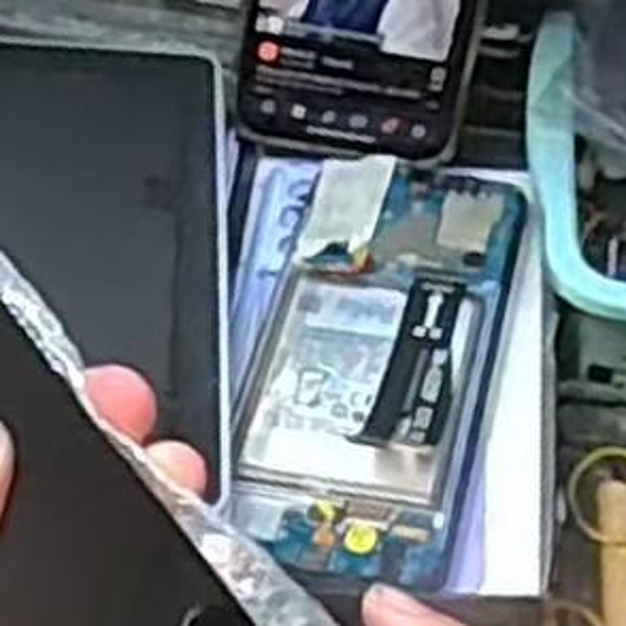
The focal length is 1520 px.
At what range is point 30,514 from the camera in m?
0.637

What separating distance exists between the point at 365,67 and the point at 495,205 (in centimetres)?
6.1

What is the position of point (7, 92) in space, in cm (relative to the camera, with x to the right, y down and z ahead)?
(-9.6, -6.9, 48.1)

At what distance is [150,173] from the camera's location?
1.572ft

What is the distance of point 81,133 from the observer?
48.0 centimetres

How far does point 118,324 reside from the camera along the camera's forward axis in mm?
442

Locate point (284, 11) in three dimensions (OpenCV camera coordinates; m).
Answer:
(-0.009, -0.095, 0.482)

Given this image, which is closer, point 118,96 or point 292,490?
point 292,490

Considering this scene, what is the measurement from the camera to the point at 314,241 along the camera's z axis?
48.1 centimetres

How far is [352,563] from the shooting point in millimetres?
406

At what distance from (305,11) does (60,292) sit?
120 millimetres

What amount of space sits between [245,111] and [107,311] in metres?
0.094

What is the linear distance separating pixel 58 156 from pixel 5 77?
3.2cm

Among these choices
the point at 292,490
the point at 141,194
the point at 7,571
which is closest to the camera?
the point at 292,490

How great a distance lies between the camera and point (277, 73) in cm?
49.3

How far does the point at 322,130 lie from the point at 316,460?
12.9 centimetres

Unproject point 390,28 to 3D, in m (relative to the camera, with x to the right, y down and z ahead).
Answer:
(0.025, -0.090, 0.483)

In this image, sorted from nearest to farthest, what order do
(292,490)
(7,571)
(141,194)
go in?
(292,490)
(141,194)
(7,571)

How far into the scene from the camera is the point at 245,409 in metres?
0.438

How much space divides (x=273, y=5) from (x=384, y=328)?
11.1cm

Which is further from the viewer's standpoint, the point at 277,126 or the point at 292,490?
the point at 277,126

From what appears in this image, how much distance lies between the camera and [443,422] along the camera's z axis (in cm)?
42.7
